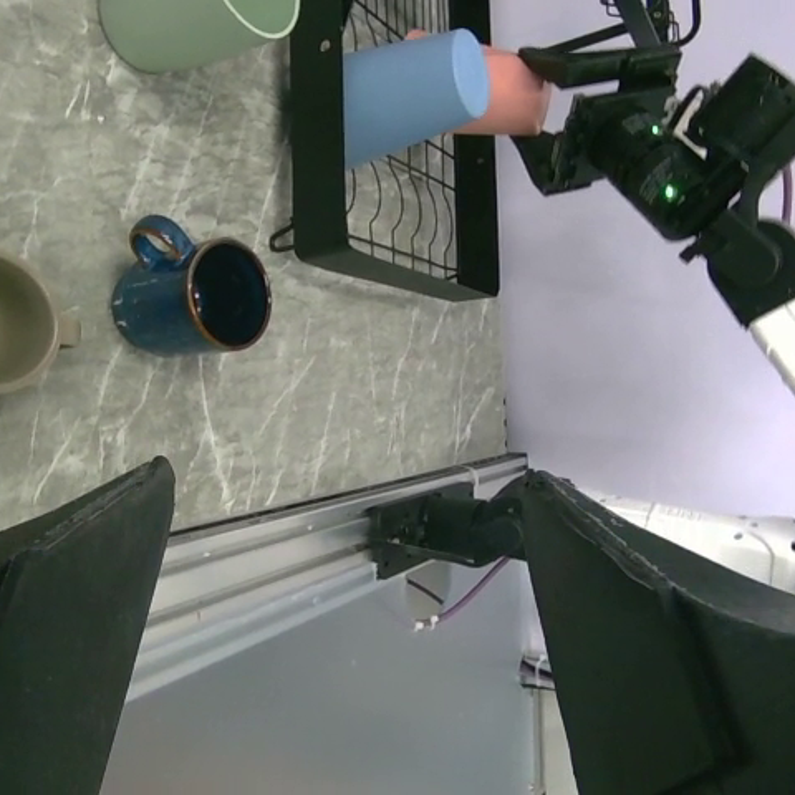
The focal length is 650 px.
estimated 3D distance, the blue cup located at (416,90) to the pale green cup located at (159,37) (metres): 0.18
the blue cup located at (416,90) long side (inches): 4
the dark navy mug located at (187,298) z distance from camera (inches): 14
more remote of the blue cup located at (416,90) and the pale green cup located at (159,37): blue cup
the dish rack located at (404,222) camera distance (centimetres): 67
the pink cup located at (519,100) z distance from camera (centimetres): 55
